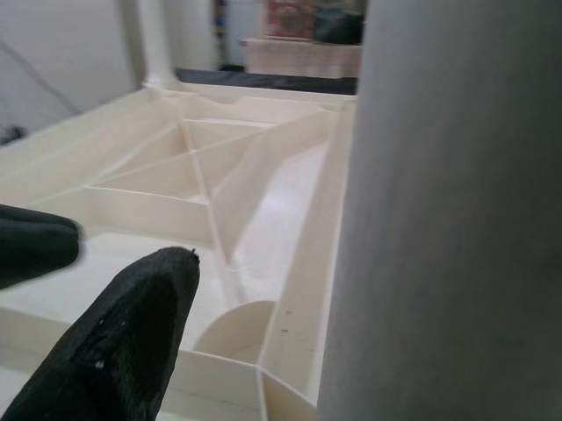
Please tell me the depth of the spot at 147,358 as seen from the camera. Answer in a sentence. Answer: The distance from the camera to the spot at 147,358 is 2.8 inches.
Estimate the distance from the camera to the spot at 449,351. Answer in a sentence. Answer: The depth at the spot at 449,351 is 2.5 inches.
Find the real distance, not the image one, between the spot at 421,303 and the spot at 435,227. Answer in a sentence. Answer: The estimated distance from the spot at 435,227 to the spot at 421,303 is 0.6 inches.
